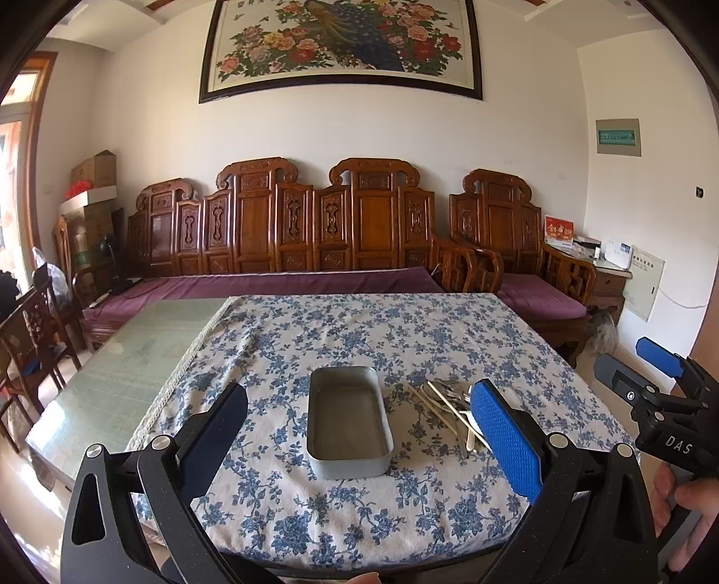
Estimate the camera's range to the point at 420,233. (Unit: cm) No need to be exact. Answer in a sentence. Along the camera's viewing axis, the point at 420,233 is 154 centimetres out.
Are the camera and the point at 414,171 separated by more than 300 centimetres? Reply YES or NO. NO
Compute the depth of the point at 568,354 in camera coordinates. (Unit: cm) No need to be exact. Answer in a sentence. Judging by eye, the point at 568,354 is 121 centimetres from the camera.
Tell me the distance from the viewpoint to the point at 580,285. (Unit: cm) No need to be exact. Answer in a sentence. From the lens, the point at 580,285 is about 119 centimetres away.
